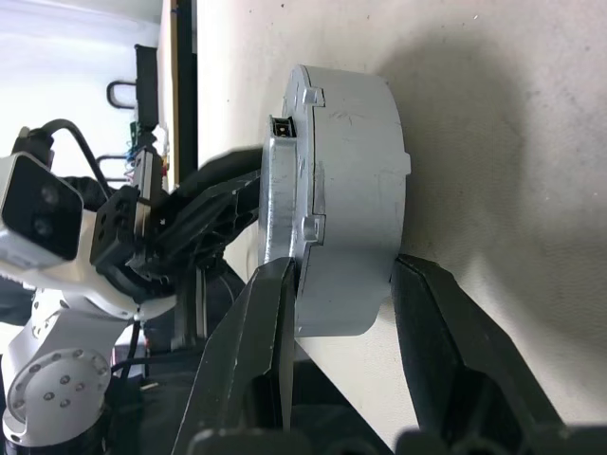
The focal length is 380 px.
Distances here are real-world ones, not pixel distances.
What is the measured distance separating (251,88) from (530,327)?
28.7 cm

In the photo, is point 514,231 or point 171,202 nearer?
point 514,231

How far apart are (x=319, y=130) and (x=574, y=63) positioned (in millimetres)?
57

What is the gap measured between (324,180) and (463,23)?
0.065 metres

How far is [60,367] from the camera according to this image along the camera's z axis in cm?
23.0

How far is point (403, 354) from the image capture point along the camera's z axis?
86 millimetres

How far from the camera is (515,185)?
93 millimetres

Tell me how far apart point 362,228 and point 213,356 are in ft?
0.152

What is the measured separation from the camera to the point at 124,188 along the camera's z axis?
18.7 cm

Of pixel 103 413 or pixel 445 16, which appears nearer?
pixel 445 16

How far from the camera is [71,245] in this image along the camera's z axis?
174 mm

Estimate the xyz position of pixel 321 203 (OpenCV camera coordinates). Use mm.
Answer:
(6, -6, 89)

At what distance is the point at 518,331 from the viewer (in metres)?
0.096

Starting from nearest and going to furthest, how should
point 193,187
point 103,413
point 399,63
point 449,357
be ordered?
point 449,357, point 399,63, point 193,187, point 103,413

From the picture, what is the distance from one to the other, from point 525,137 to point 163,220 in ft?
0.512

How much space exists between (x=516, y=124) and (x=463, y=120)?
0.68 inches

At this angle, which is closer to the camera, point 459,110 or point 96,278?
point 459,110

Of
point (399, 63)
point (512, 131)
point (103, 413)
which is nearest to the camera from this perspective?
point (512, 131)

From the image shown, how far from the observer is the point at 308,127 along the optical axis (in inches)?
3.65

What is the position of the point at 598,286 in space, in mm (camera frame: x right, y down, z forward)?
(64, 12, 78)

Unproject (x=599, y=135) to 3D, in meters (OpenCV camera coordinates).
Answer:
(0.062, -0.019, 0.075)

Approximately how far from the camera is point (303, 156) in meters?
0.095

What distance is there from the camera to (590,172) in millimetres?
77
